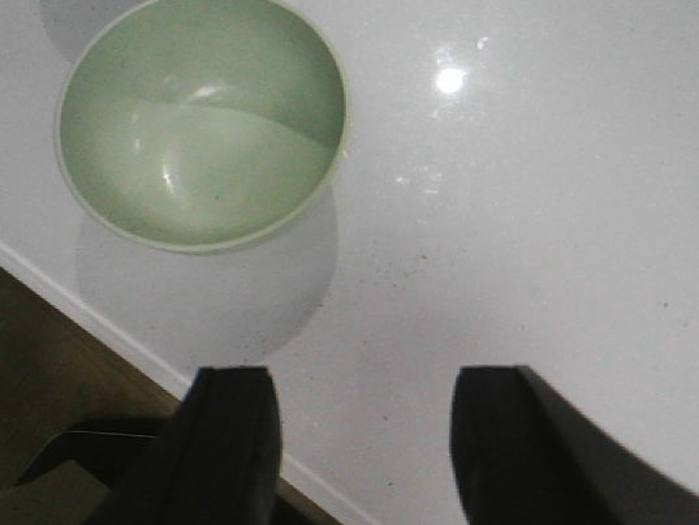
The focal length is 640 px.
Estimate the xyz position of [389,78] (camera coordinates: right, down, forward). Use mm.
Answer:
(23, -103, 357)

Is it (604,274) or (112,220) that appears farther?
(604,274)

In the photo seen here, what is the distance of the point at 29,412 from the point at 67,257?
846mm

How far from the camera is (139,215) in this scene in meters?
0.308

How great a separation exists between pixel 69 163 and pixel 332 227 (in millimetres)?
127

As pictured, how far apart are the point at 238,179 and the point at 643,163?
8.36 inches

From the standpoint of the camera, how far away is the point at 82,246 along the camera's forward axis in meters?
0.335

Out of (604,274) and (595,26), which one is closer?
(604,274)

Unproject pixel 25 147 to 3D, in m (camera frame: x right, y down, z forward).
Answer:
(-0.177, -0.063, 0.352)

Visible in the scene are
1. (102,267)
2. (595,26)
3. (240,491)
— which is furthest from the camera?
(595,26)

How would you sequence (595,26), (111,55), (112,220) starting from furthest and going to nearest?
(595,26)
(111,55)
(112,220)

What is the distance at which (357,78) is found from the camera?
35.8cm

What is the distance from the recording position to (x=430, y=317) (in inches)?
12.54

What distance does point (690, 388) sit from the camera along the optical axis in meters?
0.305

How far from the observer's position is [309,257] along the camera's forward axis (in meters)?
0.328

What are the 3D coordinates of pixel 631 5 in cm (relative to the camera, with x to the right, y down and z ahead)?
(16.2, -14.7, 36.6)

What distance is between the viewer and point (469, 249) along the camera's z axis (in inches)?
12.90

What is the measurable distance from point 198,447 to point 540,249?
266 mm

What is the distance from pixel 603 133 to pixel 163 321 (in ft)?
0.821

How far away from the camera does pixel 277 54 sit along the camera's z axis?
31.9cm

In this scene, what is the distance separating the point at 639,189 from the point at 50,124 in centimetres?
32.0

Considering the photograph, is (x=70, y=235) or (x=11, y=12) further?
(x=11, y=12)

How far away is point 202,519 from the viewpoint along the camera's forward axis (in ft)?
0.255
